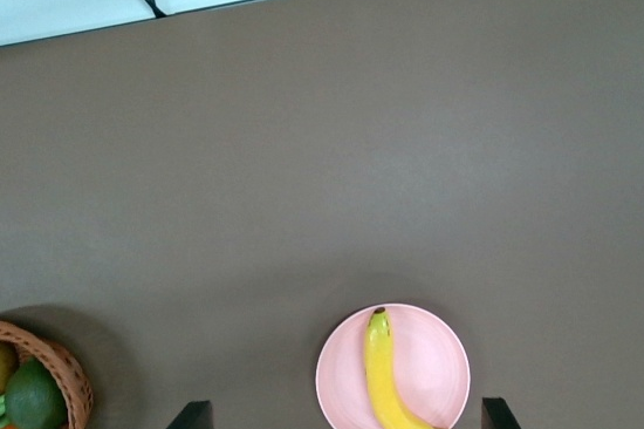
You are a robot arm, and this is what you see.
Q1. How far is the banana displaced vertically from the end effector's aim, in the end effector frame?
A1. 22.1 centimeters down.

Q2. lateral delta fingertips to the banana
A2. 4.9 centimeters to the right.

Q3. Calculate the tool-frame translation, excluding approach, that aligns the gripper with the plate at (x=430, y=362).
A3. 8.3 centimeters to the right and 14.5 centimeters down.

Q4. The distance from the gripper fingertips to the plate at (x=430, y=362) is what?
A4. 44.4 centimeters.

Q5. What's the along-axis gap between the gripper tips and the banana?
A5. 38.6 centimeters.

